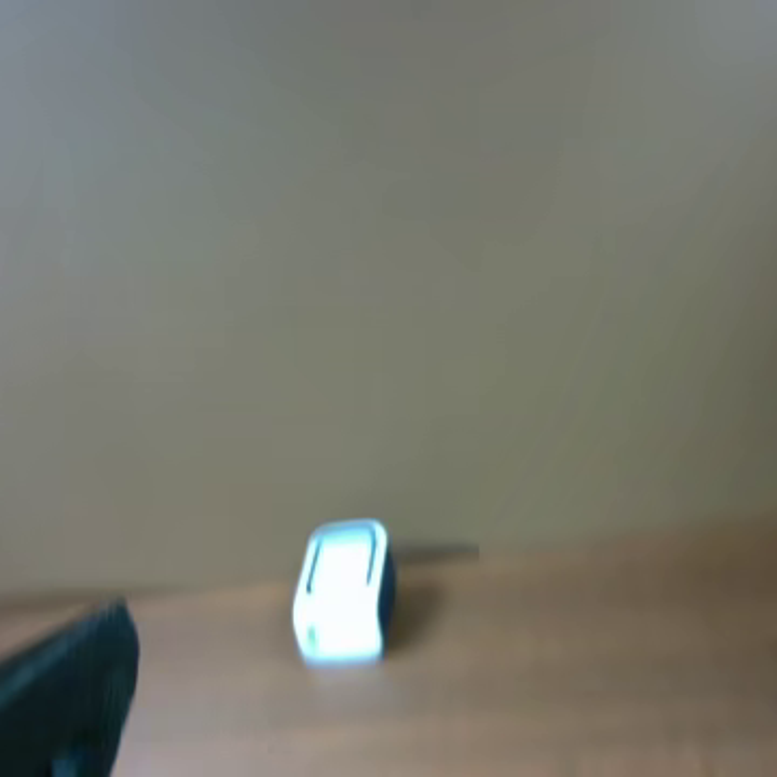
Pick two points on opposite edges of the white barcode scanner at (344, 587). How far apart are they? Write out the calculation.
Physical span ≈ 14.7 cm
Endpoints: (344, 521), (344, 661)
Span in pixels = 661 − 521 = 140 px
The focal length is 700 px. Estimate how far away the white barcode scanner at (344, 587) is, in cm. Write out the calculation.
Distance = focal length × physical span / span in pixels = 700 × 14.7 / 140 = 73.5 cm
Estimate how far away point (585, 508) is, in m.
0.801
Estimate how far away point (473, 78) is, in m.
0.638
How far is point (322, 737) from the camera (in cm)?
62.2
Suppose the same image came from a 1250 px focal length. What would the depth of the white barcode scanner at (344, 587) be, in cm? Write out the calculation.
Distance = focal length × physical span / span in pixels = 1250 × 14.7 / 140 = 131.2 cm
